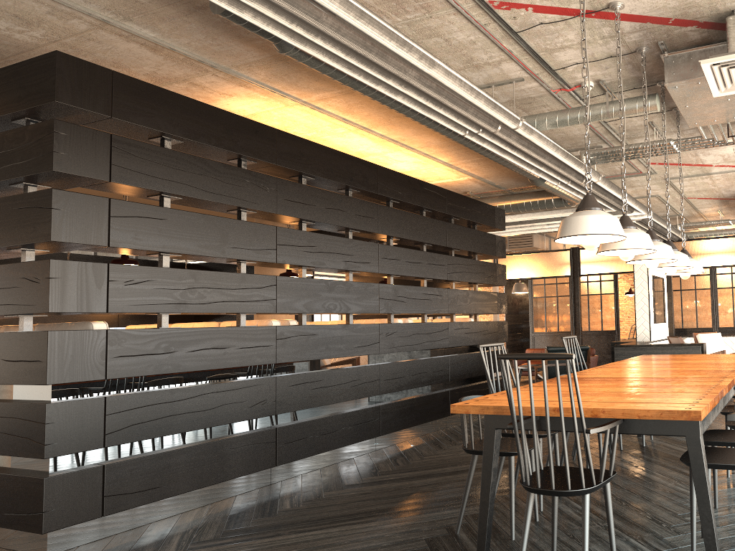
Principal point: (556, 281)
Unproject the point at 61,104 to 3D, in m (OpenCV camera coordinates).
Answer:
(-2.76, -0.99, 3.32)

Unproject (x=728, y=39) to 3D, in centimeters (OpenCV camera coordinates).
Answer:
(108, -153, 378)

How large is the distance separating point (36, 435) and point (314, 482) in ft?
5.89

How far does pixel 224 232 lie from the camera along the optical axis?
4206 millimetres

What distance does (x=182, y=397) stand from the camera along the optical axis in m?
3.86

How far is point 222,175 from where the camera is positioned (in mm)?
4221

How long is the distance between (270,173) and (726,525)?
430 cm

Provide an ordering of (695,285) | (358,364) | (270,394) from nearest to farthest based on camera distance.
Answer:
1. (270,394)
2. (358,364)
3. (695,285)

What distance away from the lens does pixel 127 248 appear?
11.8 ft

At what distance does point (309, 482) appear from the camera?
4.55 meters

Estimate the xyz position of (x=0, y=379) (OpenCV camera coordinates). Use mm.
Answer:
(-3101, 549, 3329)

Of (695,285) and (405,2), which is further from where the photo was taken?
(695,285)

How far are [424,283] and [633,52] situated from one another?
11.5 feet

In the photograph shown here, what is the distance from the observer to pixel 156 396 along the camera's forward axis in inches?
146

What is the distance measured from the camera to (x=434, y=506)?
12.6 feet

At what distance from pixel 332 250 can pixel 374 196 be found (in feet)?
3.01

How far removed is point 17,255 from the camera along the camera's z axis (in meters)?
3.74

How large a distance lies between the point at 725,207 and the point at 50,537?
9763mm

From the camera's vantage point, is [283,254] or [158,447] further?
[283,254]

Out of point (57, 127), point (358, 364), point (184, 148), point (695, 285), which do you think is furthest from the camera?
point (695, 285)

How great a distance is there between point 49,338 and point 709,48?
4.40 meters

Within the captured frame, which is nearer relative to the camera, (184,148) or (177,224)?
(177,224)

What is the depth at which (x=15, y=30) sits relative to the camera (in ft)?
12.3
